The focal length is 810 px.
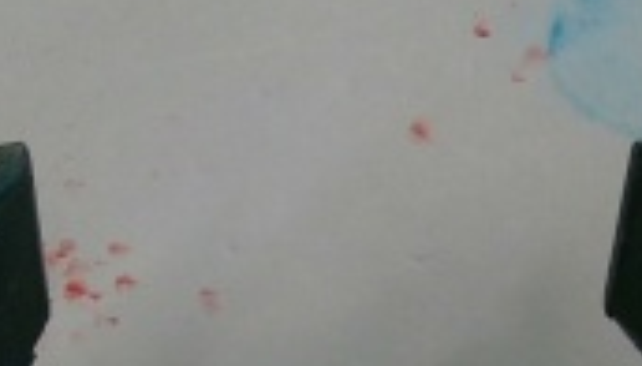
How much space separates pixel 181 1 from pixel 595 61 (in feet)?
0.327

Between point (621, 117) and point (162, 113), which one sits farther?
point (162, 113)

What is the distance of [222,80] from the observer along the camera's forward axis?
18.8 cm

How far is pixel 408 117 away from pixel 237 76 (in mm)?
42

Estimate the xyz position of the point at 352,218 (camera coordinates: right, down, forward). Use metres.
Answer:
(0.006, 0.007, 0.161)

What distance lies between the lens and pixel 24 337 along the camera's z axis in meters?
0.100

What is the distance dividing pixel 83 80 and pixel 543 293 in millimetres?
118

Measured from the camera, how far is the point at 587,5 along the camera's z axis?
0.183 m

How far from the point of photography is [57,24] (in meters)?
0.209

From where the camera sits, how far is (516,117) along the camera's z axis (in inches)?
6.63

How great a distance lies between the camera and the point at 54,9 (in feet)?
0.697

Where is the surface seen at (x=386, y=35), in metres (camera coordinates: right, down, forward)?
(0.014, -0.033, 0.187)

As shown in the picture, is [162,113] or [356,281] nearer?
[356,281]

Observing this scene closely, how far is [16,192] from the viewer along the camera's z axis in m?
0.098

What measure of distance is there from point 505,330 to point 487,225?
22 mm

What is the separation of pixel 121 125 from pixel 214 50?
29mm

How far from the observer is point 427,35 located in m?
0.185

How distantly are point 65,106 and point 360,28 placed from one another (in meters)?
0.072

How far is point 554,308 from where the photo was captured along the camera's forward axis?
0.144m

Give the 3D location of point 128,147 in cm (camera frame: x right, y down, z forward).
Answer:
(-4.3, -0.8, 18.1)
